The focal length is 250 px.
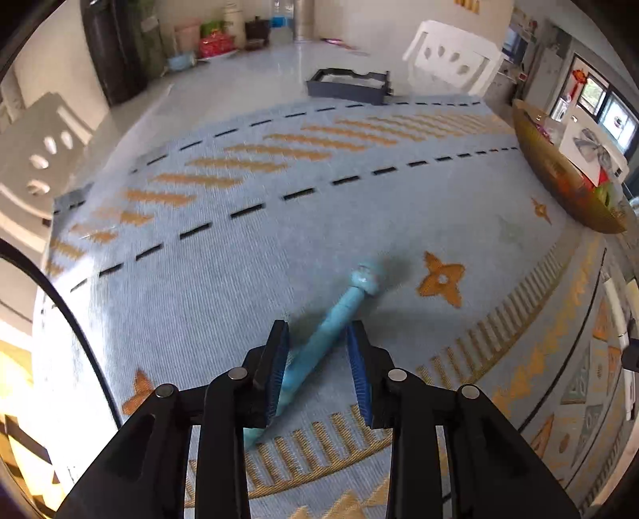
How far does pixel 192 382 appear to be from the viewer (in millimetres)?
111

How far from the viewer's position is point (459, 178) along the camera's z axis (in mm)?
198

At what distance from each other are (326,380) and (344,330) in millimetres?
28

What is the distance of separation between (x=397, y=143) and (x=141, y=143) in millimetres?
309

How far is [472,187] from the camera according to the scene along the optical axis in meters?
0.193

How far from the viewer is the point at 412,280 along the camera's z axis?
145 millimetres

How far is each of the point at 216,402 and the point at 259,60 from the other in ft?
2.065

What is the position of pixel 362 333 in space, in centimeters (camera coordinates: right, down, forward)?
(2.1, 3.0, 10.7)

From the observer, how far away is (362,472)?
0.299ft

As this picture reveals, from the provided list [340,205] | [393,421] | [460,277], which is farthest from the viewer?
[340,205]

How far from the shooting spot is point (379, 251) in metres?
0.154

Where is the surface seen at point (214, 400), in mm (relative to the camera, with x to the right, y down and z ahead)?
(-31, 41, 63)

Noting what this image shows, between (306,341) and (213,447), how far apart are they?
0.082m

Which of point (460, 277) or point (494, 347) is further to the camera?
point (460, 277)

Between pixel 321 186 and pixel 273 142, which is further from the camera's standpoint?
pixel 273 142

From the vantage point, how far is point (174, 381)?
4.34 inches

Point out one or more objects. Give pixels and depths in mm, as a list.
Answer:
- dark tray (348, 86): 243 mm
- patterned cloth (240, 248): 153 mm
- blue pen (320, 351): 118 mm

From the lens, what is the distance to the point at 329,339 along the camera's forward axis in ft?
0.398
